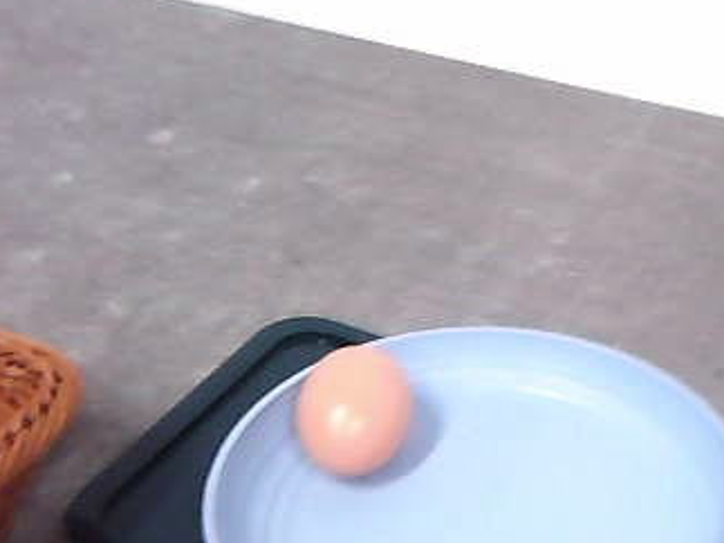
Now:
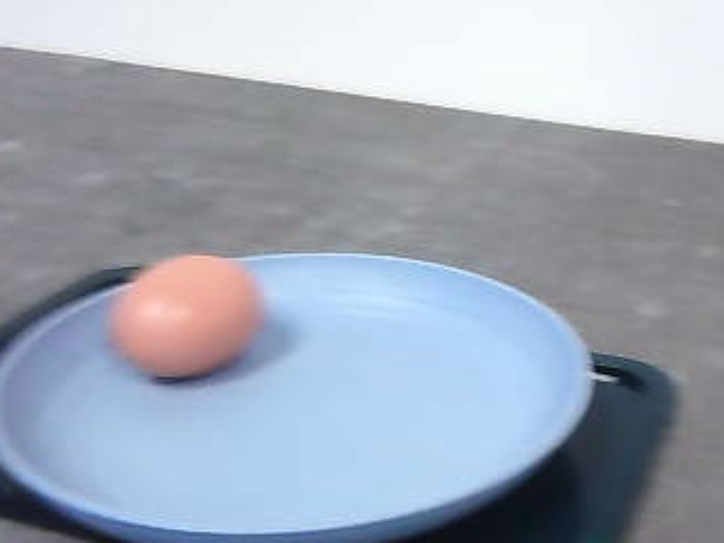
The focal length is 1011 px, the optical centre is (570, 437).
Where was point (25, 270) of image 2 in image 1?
[202, 307]
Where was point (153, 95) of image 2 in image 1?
[296, 67]
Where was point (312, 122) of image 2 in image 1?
[455, 109]
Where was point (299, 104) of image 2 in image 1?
[440, 83]
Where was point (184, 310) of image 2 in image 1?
[379, 414]
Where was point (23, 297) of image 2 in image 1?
[204, 343]
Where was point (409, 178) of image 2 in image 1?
[556, 191]
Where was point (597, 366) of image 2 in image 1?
out of view
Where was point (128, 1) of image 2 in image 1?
out of view
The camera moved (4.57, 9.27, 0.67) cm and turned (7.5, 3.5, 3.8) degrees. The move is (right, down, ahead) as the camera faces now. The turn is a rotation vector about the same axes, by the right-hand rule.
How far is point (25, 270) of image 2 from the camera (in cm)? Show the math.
Same point in image 1: (202, 307)
Lens distortion: small
Corrected for the turn = (202, 307) rotated by (-7.5, -3.5, -3.8) degrees = (130, 466)
Parallax in y = 466 − 270 = 196 px
Pixels from centre = 466 − 437 = 29 px
Depth = (focal length × move down − pixels from centre × move ahead) / parallax = (1011 × 9.27 − 29 × 0.67) / 196 = (9371.97 − 19.43) / 196 = 9352.54 / 196 = 47.7 cm
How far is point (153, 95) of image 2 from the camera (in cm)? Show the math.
Same point in image 1: (296, 67)
Lens distortion: small
Corrected for the turn = (296, 67) rotated by (-7.5, -3.5, -3.8) degrees = (221, 226)
Parallax in y = 226 − 95 = 131 px
Pixels from centre = 226 − 437 = -211 px
Depth = (focal length × move down − pixels from centre × move ahead) / parallax = (1011 × 9.27 − (-211) × 0.67) / 131 = (9371.97 − (-141.37)) / 131 = 9513.34 / 131 = 72.6 cm
